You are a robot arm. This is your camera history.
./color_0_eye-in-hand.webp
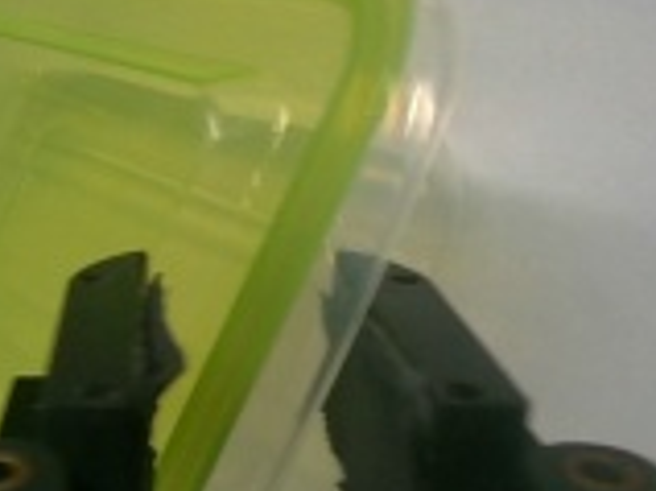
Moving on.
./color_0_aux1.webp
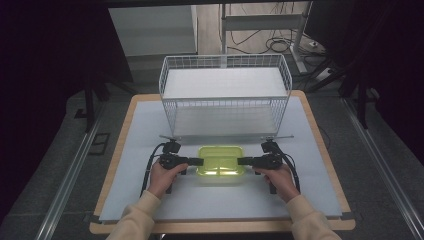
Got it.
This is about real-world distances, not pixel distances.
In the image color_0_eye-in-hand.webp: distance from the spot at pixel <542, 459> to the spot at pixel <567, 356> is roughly 6 cm
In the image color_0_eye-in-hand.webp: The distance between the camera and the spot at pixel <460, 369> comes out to 8 cm.
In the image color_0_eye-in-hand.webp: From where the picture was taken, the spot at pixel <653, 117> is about 14 cm away.
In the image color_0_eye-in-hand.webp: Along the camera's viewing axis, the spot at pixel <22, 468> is 7 cm out.
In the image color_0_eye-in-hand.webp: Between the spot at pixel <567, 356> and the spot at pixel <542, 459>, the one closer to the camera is the spot at pixel <542, 459>.
